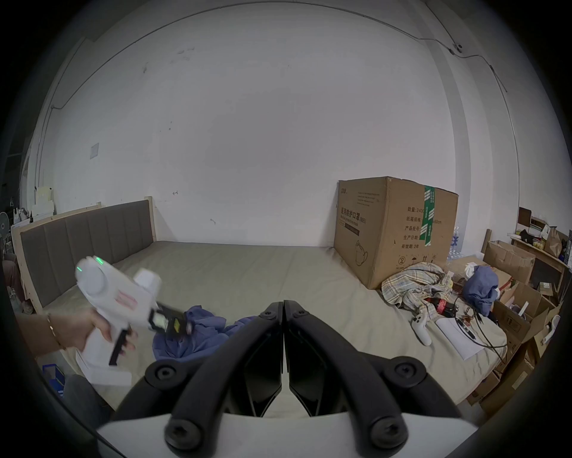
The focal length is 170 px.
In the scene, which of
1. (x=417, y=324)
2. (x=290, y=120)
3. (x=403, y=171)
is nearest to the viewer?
(x=417, y=324)

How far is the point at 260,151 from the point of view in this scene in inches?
43.23

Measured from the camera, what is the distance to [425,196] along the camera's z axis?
1.912 feet

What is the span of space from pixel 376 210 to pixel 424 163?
109.7 centimetres

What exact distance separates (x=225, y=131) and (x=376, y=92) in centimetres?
126.8

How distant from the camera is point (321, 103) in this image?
1008 mm

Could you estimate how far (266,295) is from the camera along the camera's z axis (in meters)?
0.630

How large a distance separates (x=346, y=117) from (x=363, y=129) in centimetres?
16.3

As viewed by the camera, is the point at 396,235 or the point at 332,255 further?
the point at 332,255

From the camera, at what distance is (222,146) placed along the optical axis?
1.076m

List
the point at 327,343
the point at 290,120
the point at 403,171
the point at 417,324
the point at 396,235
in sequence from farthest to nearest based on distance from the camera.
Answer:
the point at 403,171
the point at 290,120
the point at 396,235
the point at 417,324
the point at 327,343

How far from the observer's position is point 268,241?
1.253 m

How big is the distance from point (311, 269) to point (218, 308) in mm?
518

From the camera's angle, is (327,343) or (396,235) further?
(396,235)

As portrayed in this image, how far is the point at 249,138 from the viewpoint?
1.070 metres

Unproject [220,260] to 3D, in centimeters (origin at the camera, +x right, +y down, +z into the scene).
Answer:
(-38.0, 18.1, 92.1)

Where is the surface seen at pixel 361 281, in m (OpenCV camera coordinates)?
(0.372, 0.257, 0.758)

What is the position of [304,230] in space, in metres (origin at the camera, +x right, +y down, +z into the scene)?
(0.139, 0.011, 1.246)

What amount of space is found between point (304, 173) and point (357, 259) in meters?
0.676

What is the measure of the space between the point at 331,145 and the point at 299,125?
0.885 feet

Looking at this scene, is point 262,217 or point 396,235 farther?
point 262,217

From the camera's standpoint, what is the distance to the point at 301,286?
2.312 ft

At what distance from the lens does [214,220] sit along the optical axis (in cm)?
120.3
